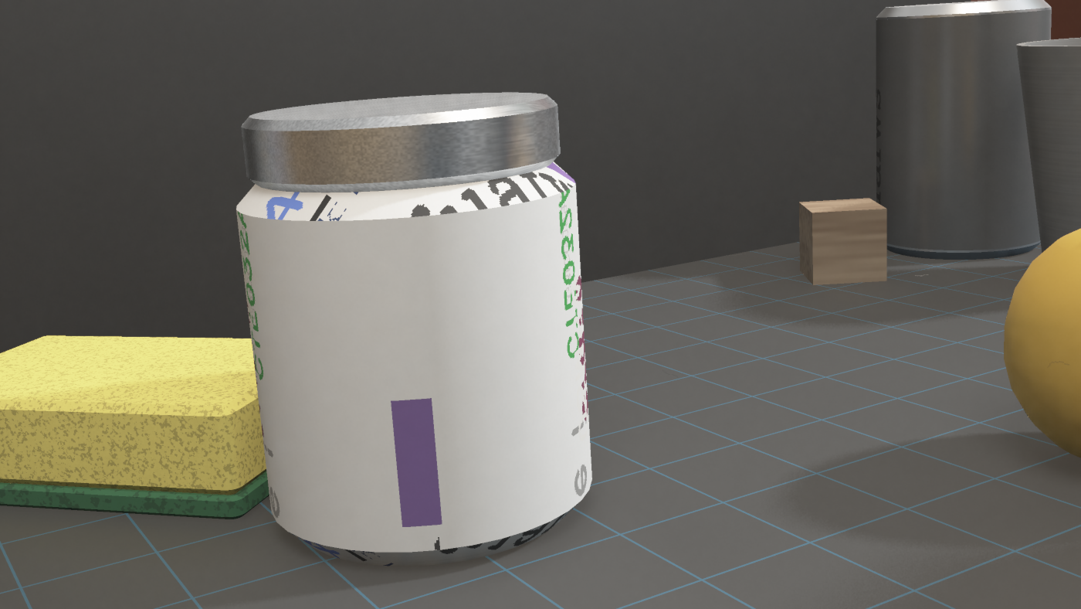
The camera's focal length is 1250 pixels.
the sponge at (132, 426) distance from the jar at (416, 324) ... 9.5 cm.
dist the surface at (707, 351) to the can at (956, 128) ... 18.4 cm.
true distance the surface at (312, 461) to the block at (842, 241) ... 30.8 cm.
shallower of the sponge at (132, 426) and the jar at (416, 324) ... The jar.
distance from camera to the block at (842, 241) ... 51.8 cm.
